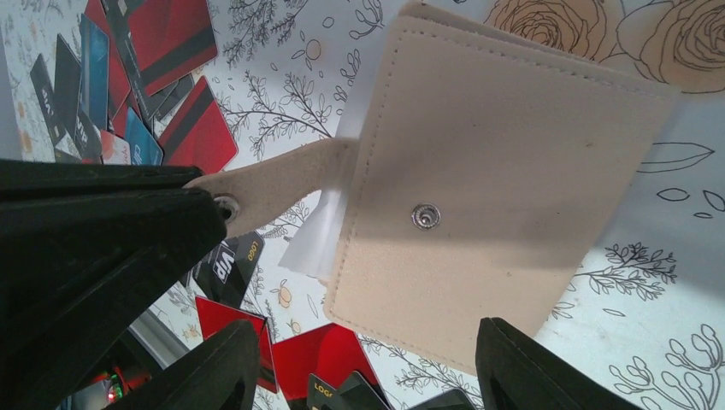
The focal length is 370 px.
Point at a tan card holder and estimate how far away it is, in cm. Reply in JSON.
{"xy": [509, 130], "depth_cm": 9.9}
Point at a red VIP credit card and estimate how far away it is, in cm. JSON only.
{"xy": [169, 23], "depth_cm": 22.7}
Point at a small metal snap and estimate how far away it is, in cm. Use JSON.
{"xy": [427, 213], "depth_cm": 11.3}
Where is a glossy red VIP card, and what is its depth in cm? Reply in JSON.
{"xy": [197, 144], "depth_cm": 23.6}
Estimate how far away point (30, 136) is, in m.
0.451
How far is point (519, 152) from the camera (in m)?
0.101
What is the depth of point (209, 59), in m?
0.212
